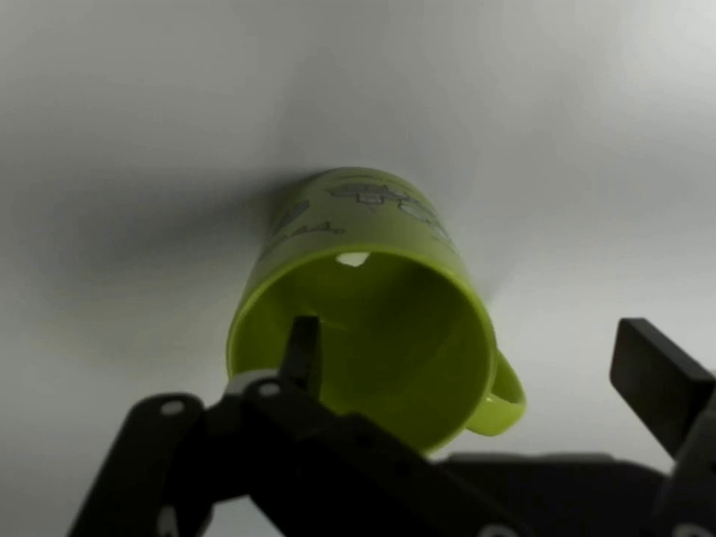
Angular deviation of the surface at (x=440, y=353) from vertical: 4°
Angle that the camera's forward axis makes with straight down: 25°
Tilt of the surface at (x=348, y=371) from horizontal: 87°
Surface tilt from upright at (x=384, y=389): 2°
